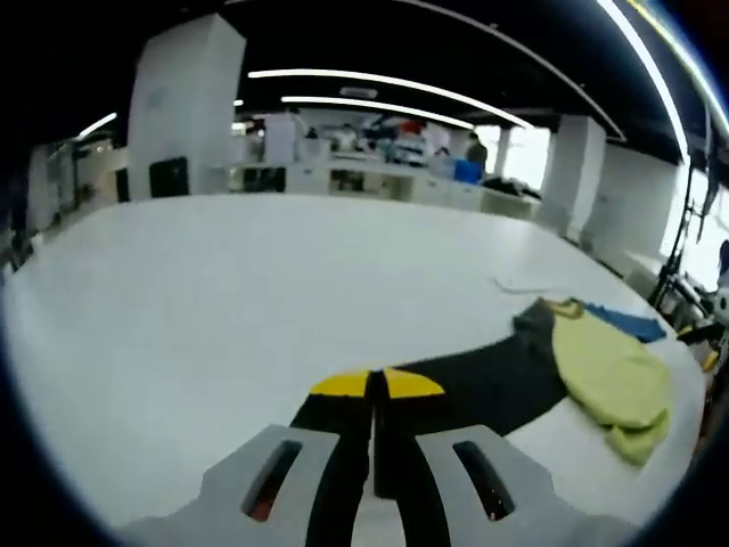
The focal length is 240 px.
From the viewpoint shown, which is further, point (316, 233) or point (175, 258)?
point (316, 233)

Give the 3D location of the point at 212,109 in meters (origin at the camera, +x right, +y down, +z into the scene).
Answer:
(-1.659, -1.610, 1.670)

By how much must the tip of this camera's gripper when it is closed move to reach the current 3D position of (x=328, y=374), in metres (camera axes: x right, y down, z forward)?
(-0.041, 0.051, 0.087)

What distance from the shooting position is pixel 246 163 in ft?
5.997

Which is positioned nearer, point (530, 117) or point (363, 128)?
point (530, 117)

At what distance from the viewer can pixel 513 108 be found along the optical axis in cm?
383.5

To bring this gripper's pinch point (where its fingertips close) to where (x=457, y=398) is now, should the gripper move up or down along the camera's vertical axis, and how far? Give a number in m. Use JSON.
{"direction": "down", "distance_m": 0.073}

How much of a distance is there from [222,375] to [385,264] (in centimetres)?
31.5

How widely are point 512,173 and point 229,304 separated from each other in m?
5.999

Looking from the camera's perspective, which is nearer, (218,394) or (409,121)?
(218,394)

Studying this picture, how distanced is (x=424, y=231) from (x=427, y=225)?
0.238 ft

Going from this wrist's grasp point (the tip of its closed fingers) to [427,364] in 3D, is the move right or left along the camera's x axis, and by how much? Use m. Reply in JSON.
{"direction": "right", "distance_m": 0.058}

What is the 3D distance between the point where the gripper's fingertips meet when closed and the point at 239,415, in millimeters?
134

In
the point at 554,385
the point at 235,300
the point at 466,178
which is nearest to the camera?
the point at 554,385

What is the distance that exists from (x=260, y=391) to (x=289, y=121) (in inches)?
86.50

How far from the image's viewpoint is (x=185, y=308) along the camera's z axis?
0.244 m

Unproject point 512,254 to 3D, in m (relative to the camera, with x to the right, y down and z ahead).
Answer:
(0.368, -0.033, 0.573)

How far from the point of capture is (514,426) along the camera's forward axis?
6.41 inches

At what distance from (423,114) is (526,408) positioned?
663.0 cm

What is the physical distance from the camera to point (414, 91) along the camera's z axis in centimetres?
459.8

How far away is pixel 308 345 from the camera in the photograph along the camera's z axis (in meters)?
0.238

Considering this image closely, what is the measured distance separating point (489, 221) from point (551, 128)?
494.7cm

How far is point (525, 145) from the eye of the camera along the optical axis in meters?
4.217

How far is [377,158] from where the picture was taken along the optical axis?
529.3 cm

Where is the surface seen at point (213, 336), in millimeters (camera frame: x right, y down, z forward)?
(-179, 77, 219)

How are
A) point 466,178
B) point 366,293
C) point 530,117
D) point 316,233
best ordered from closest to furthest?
point 366,293, point 316,233, point 466,178, point 530,117

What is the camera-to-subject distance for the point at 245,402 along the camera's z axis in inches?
6.42
